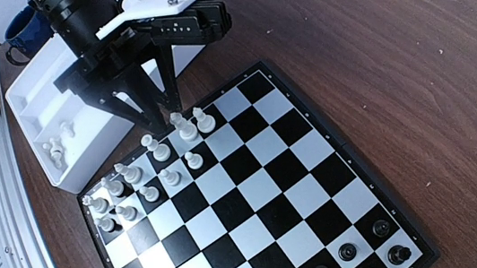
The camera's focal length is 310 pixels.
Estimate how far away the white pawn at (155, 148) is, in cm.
32.9
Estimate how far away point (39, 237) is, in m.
0.335
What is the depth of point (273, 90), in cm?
32.3
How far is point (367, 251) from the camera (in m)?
0.238
